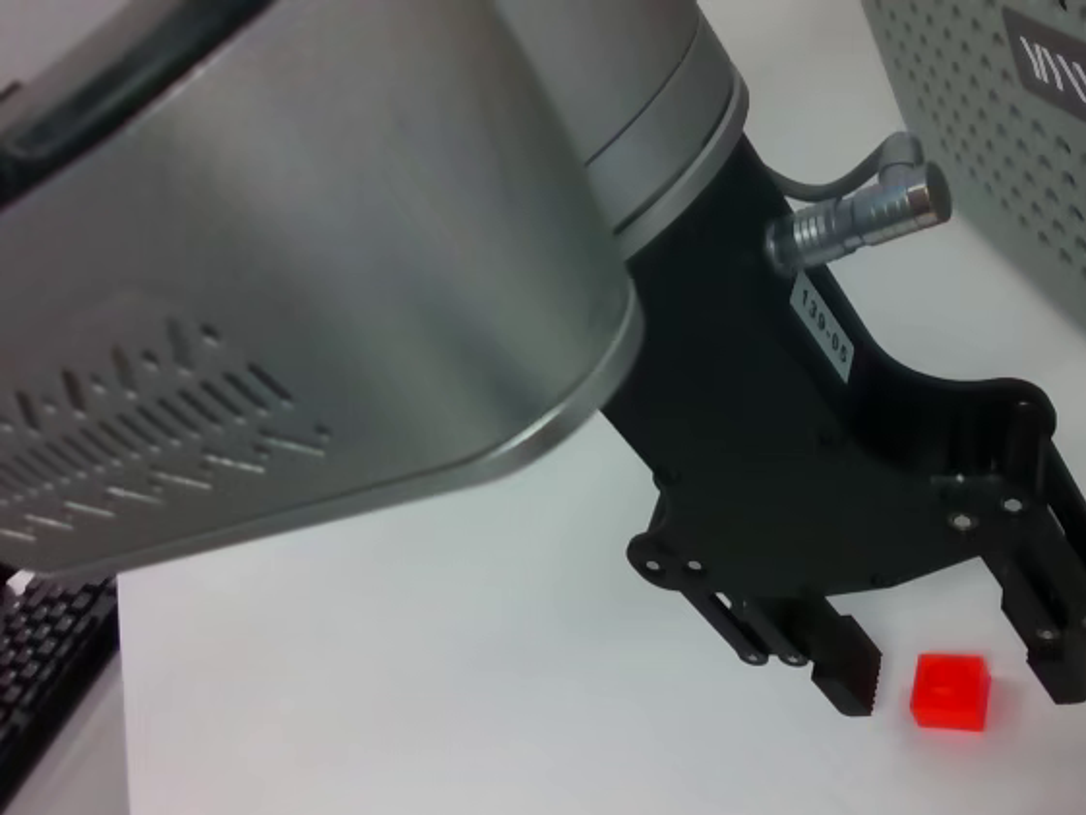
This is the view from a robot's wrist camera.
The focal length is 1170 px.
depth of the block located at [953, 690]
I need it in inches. 11 in
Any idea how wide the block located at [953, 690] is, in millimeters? 17 mm
